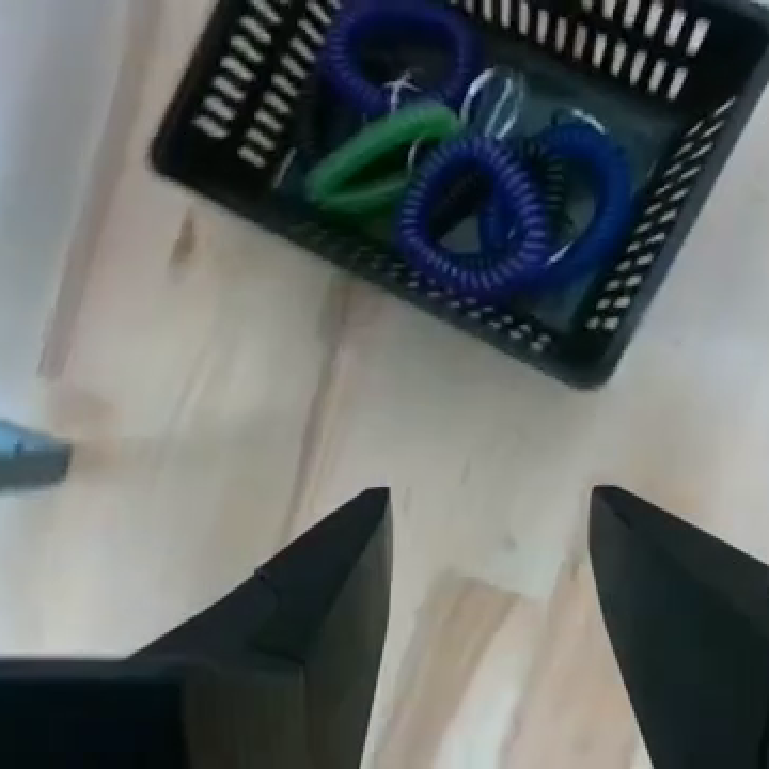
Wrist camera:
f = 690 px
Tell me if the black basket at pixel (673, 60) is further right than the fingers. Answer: Yes
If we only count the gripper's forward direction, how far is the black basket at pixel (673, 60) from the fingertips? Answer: Around 14 centimeters to go.
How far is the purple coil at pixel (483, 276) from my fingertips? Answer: 12 centimeters in a straight line.
